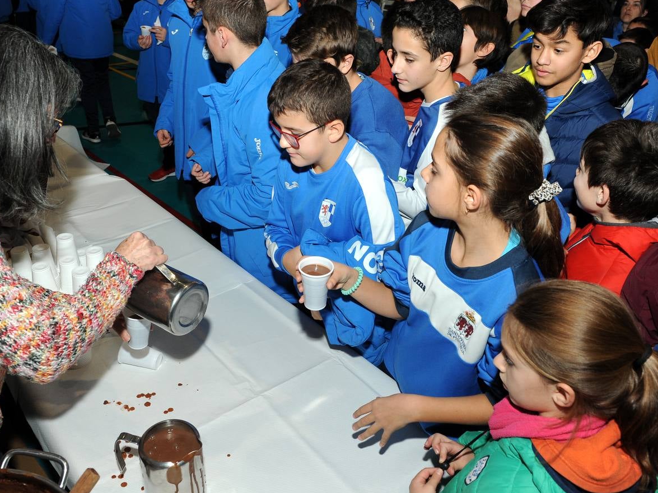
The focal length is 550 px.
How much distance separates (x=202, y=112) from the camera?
338cm

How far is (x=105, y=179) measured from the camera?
10.0 feet

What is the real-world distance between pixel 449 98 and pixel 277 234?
1122mm

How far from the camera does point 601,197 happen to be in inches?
80.2

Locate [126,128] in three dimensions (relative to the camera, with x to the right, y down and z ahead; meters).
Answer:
(-2.39, -1.39, 6.46)

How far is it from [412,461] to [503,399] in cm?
34

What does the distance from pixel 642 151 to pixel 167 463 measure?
6.10 feet

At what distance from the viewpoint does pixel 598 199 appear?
205 centimetres

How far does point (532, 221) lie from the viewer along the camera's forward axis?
160 cm

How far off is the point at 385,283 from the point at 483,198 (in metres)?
0.53

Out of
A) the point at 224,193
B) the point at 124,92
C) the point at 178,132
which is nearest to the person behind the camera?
the point at 224,193

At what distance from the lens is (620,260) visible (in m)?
1.95

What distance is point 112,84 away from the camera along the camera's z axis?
7973mm

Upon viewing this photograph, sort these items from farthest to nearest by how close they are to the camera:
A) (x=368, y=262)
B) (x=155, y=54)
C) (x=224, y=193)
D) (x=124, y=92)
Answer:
(x=124, y=92)
(x=155, y=54)
(x=224, y=193)
(x=368, y=262)

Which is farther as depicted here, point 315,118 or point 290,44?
point 290,44

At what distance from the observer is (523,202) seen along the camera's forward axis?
1.55 metres

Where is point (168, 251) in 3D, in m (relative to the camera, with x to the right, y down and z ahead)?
(-0.72, 0.02, 2.46)

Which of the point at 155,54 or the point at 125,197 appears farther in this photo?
the point at 155,54

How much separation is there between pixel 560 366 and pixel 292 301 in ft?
5.52

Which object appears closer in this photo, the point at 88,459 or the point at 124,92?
the point at 88,459

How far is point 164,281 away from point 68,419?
0.53 meters

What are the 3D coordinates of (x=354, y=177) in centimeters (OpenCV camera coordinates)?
(9, -25, 202)

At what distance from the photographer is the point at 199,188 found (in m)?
4.03
